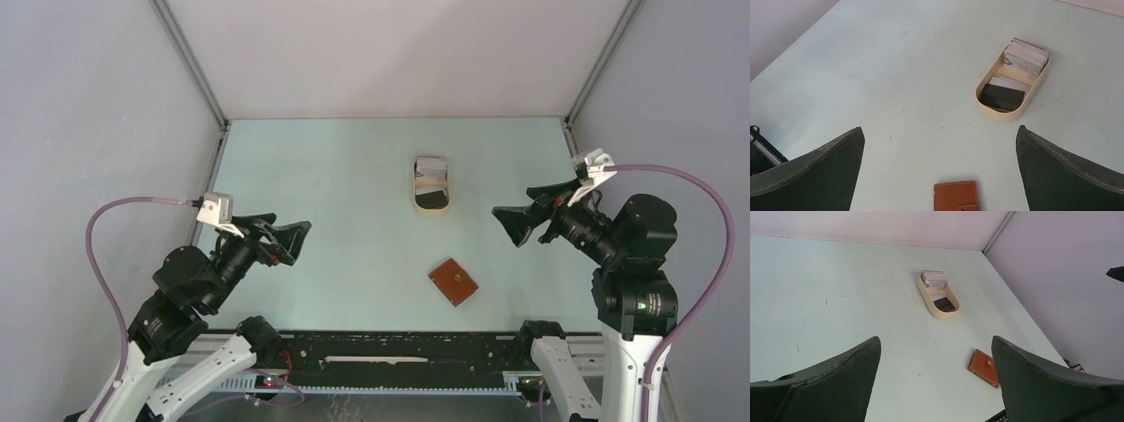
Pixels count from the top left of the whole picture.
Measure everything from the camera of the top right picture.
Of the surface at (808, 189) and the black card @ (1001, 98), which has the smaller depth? the surface at (808, 189)
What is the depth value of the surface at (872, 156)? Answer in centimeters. 58.0 cm
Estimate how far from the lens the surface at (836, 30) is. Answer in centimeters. 82.7 cm
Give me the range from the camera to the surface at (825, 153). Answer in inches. 4.0 in
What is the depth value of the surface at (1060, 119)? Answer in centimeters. 53.0 cm
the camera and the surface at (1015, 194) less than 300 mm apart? nope
